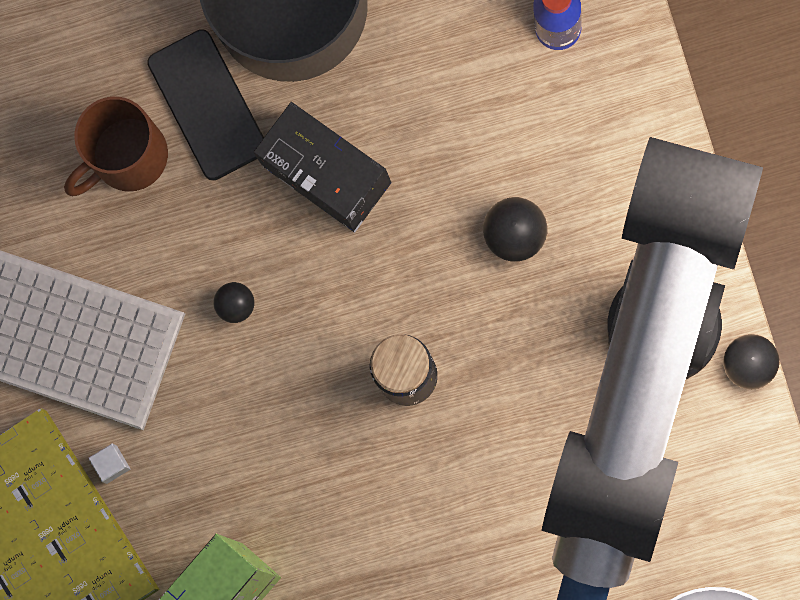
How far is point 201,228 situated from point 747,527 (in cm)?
64.9

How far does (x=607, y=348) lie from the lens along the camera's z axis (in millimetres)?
2659

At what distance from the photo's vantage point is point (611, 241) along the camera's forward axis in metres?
2.67

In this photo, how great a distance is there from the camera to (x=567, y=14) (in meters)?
2.60

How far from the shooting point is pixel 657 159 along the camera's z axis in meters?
2.09

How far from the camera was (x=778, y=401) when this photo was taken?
103.87 inches

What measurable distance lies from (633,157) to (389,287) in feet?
0.95

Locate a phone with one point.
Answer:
(206,104)

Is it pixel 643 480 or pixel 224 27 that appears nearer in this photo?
pixel 643 480

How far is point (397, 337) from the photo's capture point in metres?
2.56

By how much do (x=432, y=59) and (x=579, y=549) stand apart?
72.0cm

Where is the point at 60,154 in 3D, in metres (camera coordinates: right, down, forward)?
(-0.362, -0.155, 2.733)

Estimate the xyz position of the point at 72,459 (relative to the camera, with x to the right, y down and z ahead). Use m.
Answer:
(-0.339, 0.165, 2.655)

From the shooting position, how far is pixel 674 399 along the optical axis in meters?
2.15

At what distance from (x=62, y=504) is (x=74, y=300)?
0.705ft

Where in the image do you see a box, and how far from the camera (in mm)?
(322, 166), 2629 mm

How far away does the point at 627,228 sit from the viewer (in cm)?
210.2

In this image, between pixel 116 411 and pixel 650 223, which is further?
pixel 116 411
